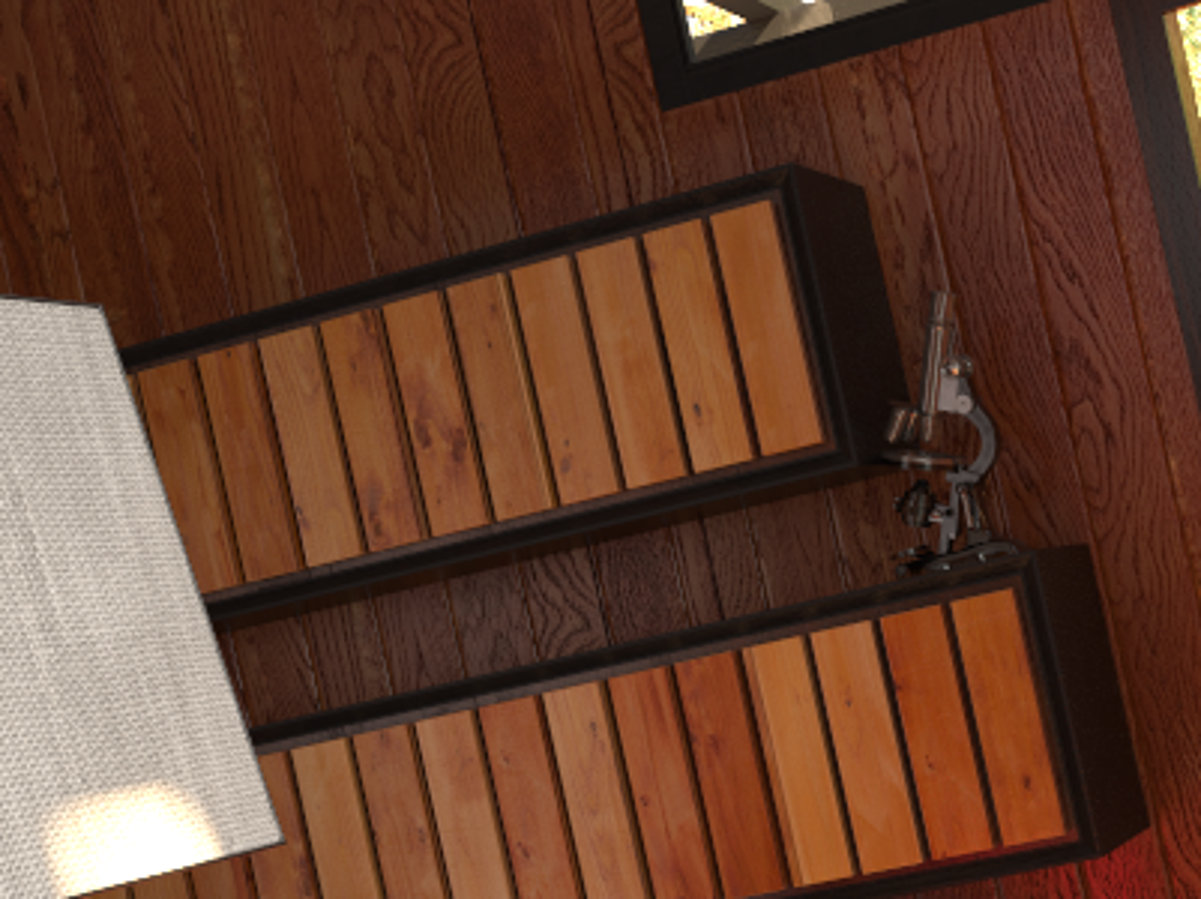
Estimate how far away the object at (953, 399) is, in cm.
340.8
